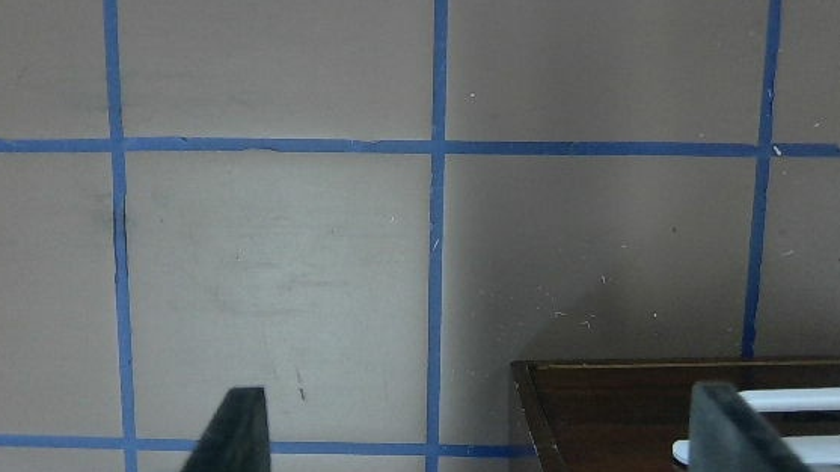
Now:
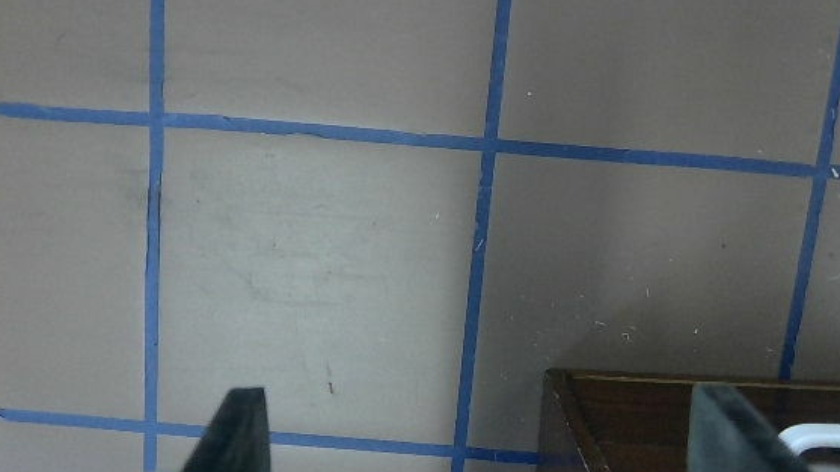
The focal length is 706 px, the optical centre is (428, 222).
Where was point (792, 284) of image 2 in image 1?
[745, 262]
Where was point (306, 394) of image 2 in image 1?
[279, 402]
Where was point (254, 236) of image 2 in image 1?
[217, 250]
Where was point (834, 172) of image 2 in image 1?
[777, 150]
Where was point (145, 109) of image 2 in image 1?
[106, 135]
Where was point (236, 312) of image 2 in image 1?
[205, 326]
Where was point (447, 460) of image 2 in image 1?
[421, 459]
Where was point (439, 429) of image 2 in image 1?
[411, 428]
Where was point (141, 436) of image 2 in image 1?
[121, 453]
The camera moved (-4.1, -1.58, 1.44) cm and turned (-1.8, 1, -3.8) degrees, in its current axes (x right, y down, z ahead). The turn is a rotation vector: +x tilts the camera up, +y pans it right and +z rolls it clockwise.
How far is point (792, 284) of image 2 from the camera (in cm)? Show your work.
Same point in image 1: (745, 262)
Lens distortion: small
Without the rotation = (745, 262) rotated by (1.8, -1, 3.8) degrees = (727, 260)
Parallax in x = 727 - 792 = -65 px
Pixels from centre = 727 - 428 = 299 px
Depth = (focal length * move right - pixels from centre * move ahead) / parallax = (706 * (-4.1) - 299 * 1.44) / (-65) = (-2894.6 - 430.56) / (-65) = -3325.16 / (-65) = 51.2 cm
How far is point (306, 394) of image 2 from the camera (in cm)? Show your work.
Same point in image 1: (279, 402)
Lens distortion: small
Without the rotation = (279, 402) rotated by (1.8, -1, 3.8) degrees = (256, 369)
Parallax in x = 256 - 306 = -50 px
Pixels from centre = 256 - 428 = -172 px
Depth = (focal length * move right - pixels from centre * move ahead) / parallax = (706 * (-4.1) - (-172) * 1.44) / (-50) = (-2894.6 - (-247.68)) / (-50) = -2646.92 / (-50) = 52.9 cm
